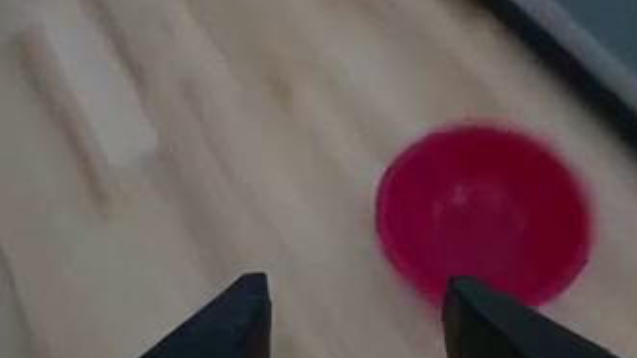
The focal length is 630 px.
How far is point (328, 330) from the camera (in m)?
0.372
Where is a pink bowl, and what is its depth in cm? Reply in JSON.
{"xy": [484, 214], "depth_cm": 37.5}
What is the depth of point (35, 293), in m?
0.415
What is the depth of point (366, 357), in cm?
36.2
